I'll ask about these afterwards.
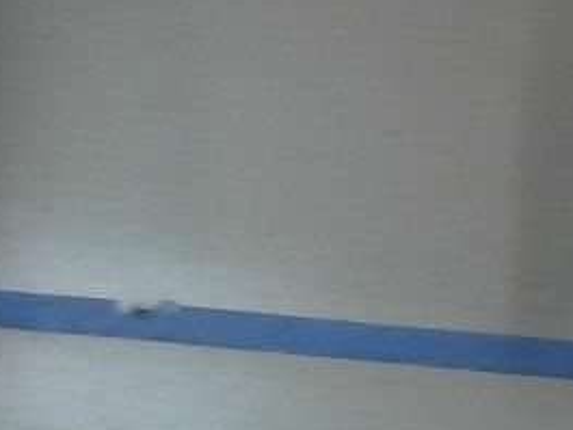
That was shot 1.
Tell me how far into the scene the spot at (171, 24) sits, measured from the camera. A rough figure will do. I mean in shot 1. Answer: 26 cm from the camera.
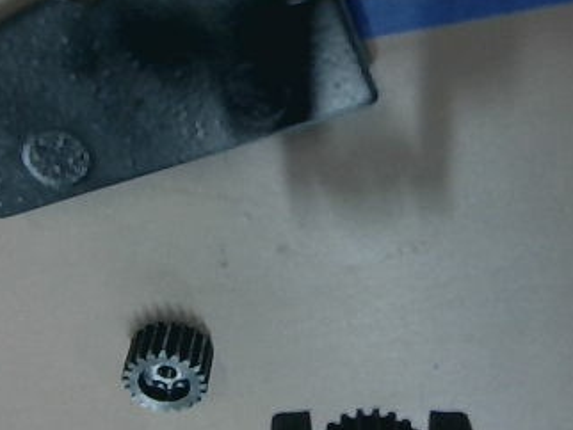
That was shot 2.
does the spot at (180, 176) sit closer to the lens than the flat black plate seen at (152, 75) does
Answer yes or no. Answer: no
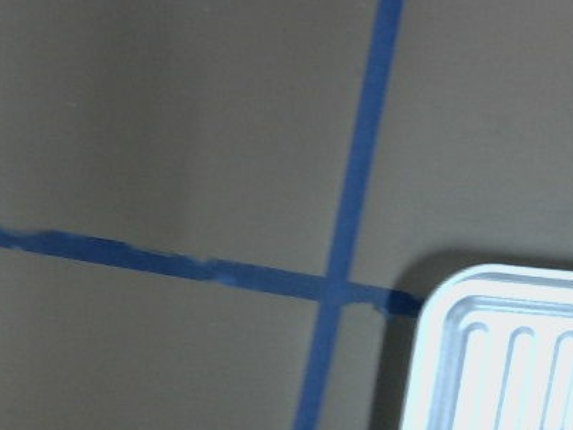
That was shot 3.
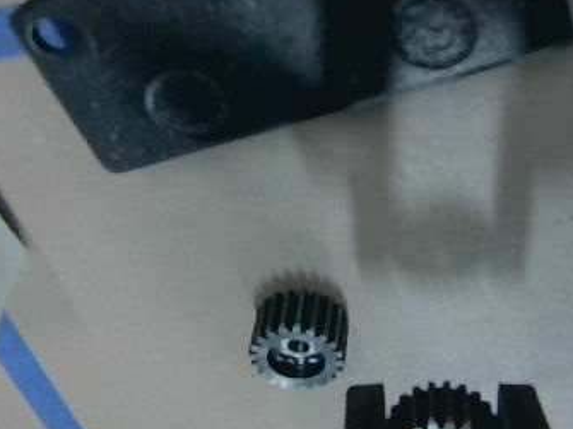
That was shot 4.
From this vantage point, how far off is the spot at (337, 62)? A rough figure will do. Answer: 13 cm or so.
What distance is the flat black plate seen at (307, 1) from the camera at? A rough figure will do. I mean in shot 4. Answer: Its depth is about 12 cm.
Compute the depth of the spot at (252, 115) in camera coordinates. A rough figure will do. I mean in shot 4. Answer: Its depth is about 14 cm.
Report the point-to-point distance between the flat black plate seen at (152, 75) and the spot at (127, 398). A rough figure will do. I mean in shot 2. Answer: Straight line: 10 cm.
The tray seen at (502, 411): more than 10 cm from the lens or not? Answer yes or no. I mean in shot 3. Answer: yes
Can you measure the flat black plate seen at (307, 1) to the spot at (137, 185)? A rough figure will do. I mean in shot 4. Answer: Just about 6 cm.
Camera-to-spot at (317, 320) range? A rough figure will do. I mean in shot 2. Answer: It's about 21 cm away.
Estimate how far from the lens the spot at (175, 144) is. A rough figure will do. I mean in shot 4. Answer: 15 cm.
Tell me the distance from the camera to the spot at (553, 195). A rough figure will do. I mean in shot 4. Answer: Roughly 15 cm.
